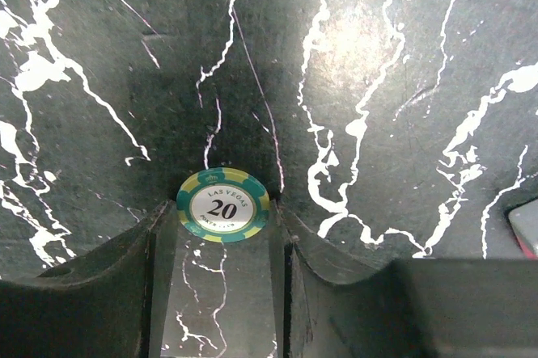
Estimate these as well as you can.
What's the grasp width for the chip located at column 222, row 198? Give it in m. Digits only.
0.039
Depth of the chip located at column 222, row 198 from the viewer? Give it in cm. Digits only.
14.4
